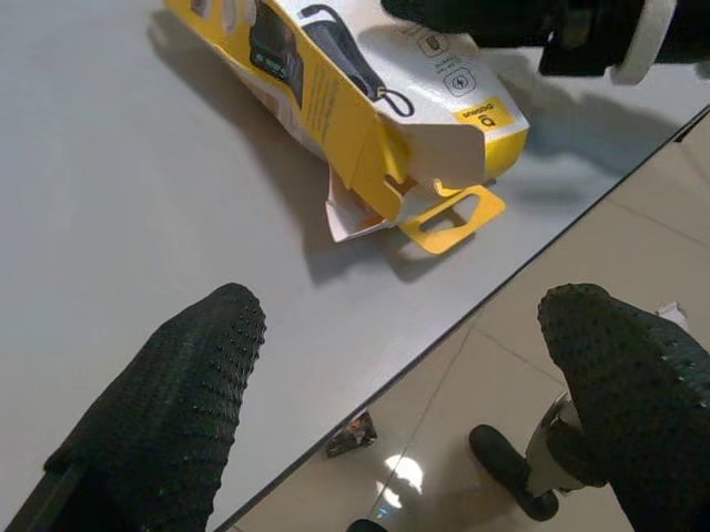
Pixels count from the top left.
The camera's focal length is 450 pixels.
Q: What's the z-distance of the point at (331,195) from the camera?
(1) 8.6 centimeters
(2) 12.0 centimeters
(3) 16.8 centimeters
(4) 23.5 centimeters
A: 3
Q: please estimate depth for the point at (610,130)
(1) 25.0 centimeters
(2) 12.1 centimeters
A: 1
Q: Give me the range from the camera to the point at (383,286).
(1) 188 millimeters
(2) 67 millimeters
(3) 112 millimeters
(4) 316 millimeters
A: 1
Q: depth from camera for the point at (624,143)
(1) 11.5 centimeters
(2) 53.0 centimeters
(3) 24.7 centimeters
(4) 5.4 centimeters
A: 3
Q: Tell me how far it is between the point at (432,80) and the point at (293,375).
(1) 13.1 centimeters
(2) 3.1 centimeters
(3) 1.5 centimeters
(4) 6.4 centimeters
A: 1
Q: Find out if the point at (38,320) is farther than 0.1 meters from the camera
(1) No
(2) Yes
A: 2
